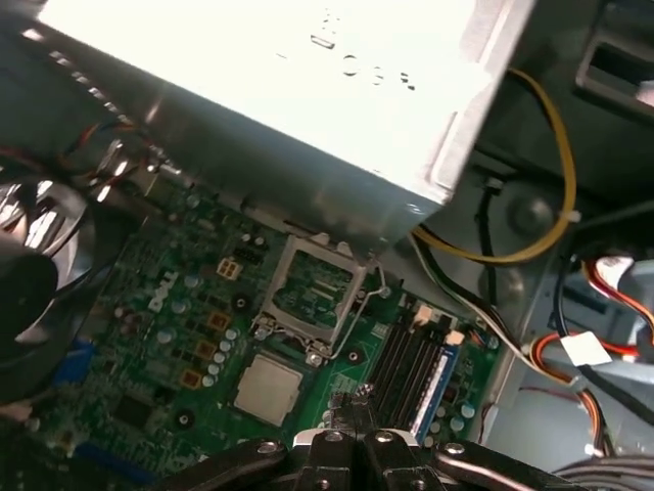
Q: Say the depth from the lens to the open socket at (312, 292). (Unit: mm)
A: Roughly 249 millimeters from the viewpoint.
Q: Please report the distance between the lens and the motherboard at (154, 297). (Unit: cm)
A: 24.7 centimeters or so.
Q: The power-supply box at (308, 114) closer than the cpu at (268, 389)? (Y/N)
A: Y
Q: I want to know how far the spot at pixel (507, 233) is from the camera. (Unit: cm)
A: The camera is 26.8 centimeters from the spot at pixel (507, 233).
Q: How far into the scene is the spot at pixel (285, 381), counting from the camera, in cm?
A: Somewhere near 23.6 centimeters.
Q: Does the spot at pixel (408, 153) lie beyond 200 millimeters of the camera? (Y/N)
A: N
